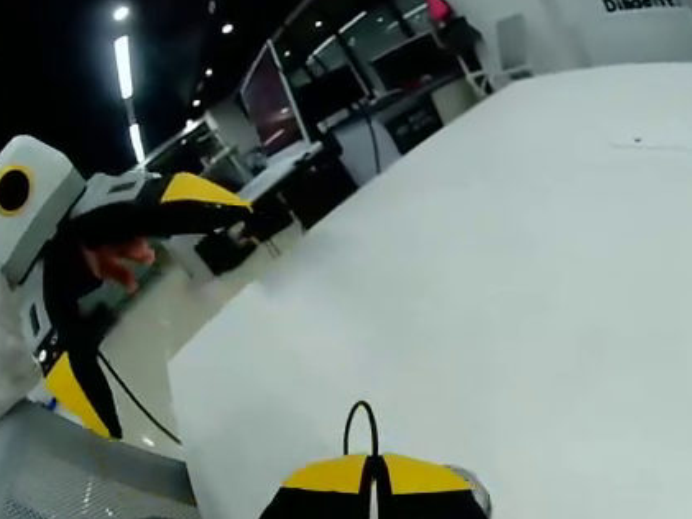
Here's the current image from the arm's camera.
The camera depth at the spot at [595, 396] is 13.7 cm.
The spot at [124, 148] sits deeper in the scene than the spot at [653, 138], by 378.5 cm.
Seen from the camera, of the spot at [426, 349] and the spot at [564, 380] the further one is the spot at [426, 349].
The depth of the spot at [286, 404] is 27.0 cm.
